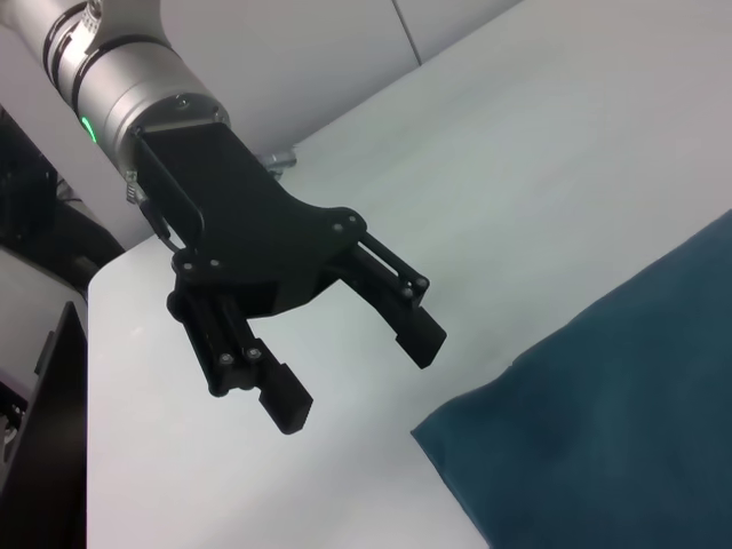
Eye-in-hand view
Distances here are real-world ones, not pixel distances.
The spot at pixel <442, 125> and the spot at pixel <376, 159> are 0.068 m apart.
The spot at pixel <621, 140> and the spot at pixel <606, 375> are 0.216 m apart.
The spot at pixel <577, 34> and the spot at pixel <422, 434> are 0.451 m apart.
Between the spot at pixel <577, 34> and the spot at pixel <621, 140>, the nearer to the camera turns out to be the spot at pixel <621, 140>.
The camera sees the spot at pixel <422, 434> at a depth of 0.373 m.
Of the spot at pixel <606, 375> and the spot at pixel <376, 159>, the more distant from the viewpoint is the spot at pixel <376, 159>.
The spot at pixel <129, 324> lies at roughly 0.636 m from the camera.
